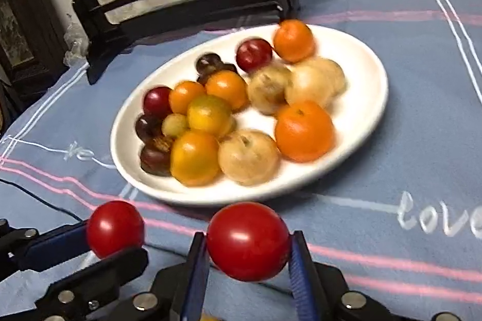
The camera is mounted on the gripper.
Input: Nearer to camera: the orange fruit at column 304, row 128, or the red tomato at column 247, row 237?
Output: the red tomato
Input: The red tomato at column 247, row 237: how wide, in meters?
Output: 0.030 m
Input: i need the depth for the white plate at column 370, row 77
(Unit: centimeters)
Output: 25.0 cm
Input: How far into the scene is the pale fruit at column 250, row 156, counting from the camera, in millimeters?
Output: 209 mm
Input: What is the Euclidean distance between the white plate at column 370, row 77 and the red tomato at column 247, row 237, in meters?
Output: 0.205 m
